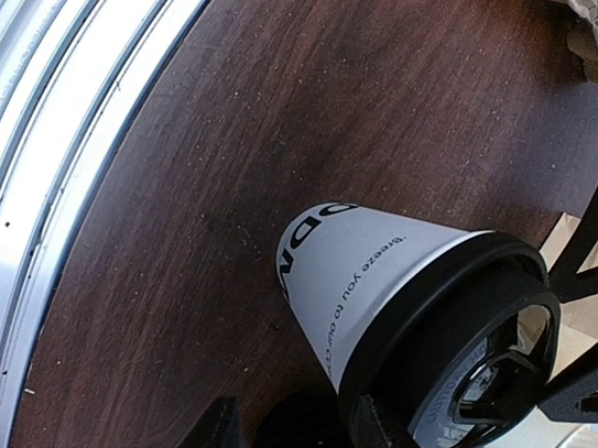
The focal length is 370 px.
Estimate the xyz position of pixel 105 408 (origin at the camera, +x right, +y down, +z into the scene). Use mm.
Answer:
(-116, 112, 186)

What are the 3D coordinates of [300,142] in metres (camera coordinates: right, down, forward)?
(0.001, -0.042, 0.188)

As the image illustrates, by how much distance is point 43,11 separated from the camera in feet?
0.41

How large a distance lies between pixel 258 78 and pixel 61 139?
0.10 metres

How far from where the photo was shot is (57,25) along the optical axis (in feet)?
0.42

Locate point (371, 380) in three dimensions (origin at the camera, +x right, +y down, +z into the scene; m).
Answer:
(0.019, 0.042, 0.092)

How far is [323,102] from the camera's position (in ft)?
0.61

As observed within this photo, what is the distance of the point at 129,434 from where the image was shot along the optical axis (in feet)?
0.64

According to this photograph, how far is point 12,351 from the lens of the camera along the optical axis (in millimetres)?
157

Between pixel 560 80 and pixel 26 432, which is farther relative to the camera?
pixel 560 80

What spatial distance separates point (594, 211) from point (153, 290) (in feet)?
0.70

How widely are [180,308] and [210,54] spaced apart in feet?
0.43

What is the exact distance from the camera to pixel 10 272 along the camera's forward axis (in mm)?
149

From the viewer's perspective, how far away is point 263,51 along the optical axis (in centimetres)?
16.9

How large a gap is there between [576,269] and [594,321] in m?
0.13

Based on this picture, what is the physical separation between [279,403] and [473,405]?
0.514 ft

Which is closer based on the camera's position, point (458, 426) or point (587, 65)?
point (458, 426)

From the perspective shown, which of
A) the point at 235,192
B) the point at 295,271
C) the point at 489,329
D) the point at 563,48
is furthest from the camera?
the point at 563,48

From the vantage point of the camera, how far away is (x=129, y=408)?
0.629 ft

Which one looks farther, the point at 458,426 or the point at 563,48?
the point at 563,48

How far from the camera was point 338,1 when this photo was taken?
0.575ft

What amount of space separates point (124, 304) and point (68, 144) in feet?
0.28

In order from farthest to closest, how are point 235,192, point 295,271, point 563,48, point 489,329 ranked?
point 563,48, point 235,192, point 295,271, point 489,329
